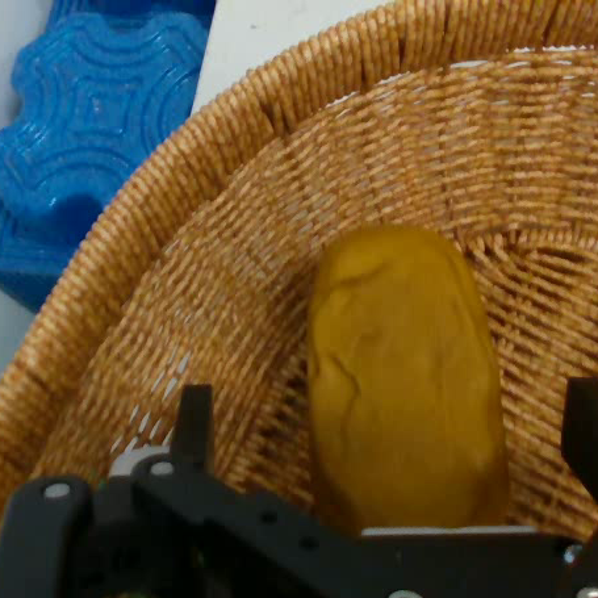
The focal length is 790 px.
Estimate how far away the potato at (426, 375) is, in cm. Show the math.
Actual span ≈ 4.8 cm
Endpoints: (307, 383), (500, 371)
Apparent span = √((500 − 307)² + (383 − 371)²) = 193 px
Depth = focal length × actual span / apparent span = 790 × 4.8 / 193 = 19.6 cm
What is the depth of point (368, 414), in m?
0.194
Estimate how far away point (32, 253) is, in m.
0.423
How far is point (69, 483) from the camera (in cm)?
13.2
